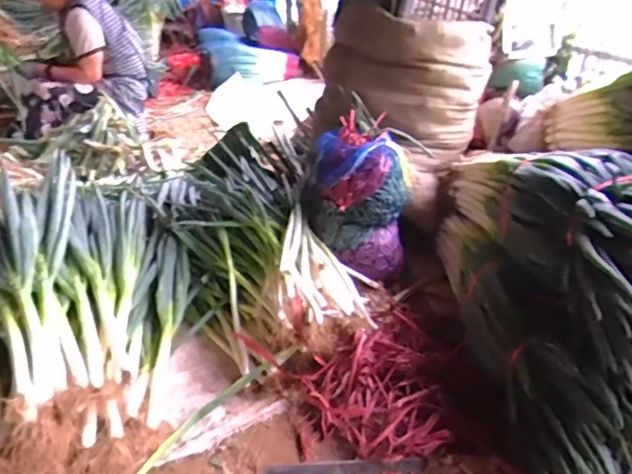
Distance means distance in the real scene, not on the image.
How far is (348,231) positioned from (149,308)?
587 millimetres

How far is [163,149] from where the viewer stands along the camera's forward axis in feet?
7.055

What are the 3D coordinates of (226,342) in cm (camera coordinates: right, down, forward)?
(-23.8, 28.0, 129.3)

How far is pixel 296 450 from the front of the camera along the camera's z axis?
40.81 inches

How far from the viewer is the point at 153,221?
1523mm

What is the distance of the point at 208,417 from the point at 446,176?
962 mm

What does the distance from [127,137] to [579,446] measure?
6.613 feet

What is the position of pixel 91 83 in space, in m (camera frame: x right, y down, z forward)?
(-1.013, -0.693, 2.204)

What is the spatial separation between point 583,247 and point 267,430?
743 mm

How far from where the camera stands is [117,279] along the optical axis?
1254 mm

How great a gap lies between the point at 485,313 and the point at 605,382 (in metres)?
0.325

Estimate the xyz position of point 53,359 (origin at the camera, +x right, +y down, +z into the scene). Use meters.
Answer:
(-0.563, 0.263, 1.047)

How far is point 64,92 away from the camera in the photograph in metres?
2.144

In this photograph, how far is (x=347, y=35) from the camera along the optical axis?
153.4 cm

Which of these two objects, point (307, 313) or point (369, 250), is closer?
point (307, 313)

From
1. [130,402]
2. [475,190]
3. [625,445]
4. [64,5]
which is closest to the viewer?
[625,445]

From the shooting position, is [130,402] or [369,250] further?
[369,250]

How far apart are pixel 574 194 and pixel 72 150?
1.906m

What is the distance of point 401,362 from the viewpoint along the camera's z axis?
3.826ft

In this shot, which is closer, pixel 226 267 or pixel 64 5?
pixel 226 267

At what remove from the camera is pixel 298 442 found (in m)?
1.054

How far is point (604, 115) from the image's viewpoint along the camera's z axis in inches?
47.35

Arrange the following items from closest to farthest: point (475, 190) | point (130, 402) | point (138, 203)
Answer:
1. point (130, 402)
2. point (475, 190)
3. point (138, 203)
